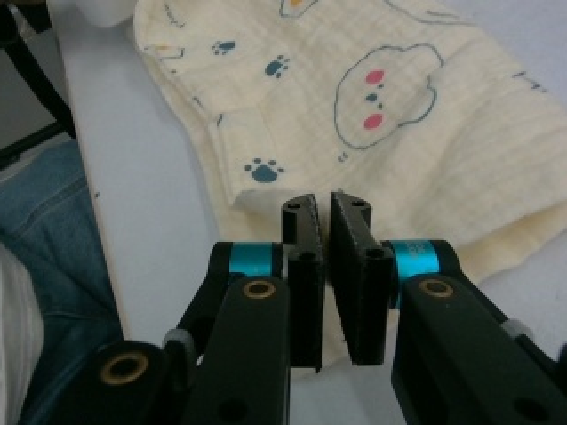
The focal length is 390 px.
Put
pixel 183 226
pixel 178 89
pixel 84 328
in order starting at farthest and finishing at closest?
pixel 84 328
pixel 178 89
pixel 183 226

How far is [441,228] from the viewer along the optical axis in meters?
0.130

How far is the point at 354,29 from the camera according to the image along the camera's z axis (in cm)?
20.1

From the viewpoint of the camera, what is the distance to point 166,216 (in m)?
0.182

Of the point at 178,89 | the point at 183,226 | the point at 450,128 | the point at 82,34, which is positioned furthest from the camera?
the point at 82,34

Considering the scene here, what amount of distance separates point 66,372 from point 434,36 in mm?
293

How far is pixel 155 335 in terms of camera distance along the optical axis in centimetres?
15.1

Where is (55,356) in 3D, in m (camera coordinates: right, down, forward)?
(-0.155, 0.098, 0.261)

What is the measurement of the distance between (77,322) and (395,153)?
0.842ft

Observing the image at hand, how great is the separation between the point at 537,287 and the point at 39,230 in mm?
345

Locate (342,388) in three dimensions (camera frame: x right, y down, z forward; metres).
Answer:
(0.019, 0.056, 0.122)

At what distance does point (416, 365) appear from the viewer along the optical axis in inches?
2.43

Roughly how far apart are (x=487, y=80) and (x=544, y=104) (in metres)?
0.023

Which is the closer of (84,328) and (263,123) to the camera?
(263,123)

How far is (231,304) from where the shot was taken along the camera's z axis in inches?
2.49

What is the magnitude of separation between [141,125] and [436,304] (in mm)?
206

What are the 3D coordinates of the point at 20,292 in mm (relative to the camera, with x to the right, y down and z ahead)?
(-174, 53, 253)

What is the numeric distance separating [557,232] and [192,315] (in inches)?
4.89

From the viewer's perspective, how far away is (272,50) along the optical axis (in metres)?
0.221

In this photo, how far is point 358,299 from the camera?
7.8 centimetres

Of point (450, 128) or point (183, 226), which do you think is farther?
point (183, 226)

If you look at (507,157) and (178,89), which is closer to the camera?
(507,157)

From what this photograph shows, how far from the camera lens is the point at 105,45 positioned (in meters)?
0.292
